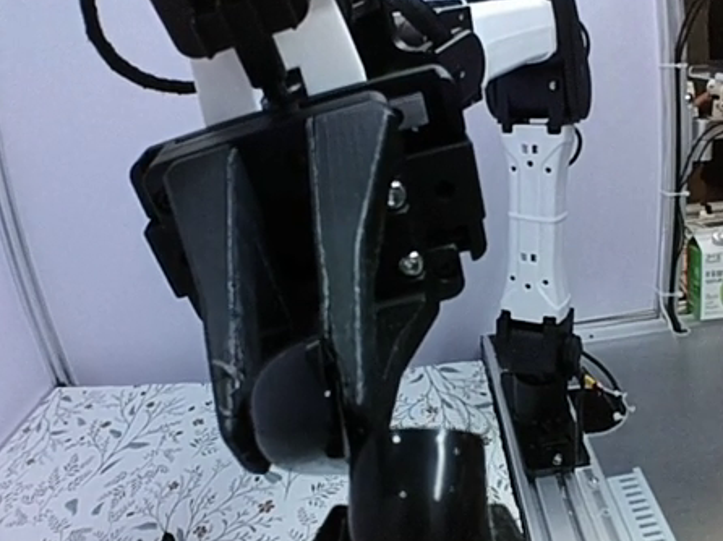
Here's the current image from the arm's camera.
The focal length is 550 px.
Judging by depth only, is the spot at pixel <363, 200> nearer to the viewer than the case at <419, 506>?
A) Yes B) No
B
what depth is the spot at pixel <282, 444> at
A) 0.758 metres B) 0.174 metres C) 0.363 metres D) 0.083 metres
D
In terms of distance to the camera, which is greater: the spot at pixel <205, 485> or the spot at pixel <78, 235>?
A) the spot at pixel <78, 235> B) the spot at pixel <205, 485>
A
Compute the depth of the spot at pixel <208, 447> in camera coordinates.
A) 1.130 metres B) 0.654 metres
B
Given the spot at pixel <464, 311> and the spot at pixel <637, 363>, return the one farther from the camera.
A) the spot at pixel <464, 311> B) the spot at pixel <637, 363>
A
The spot at pixel <637, 363> and the case at <419, 506>: distance?
A) 0.320 metres B) 0.704 metres
B
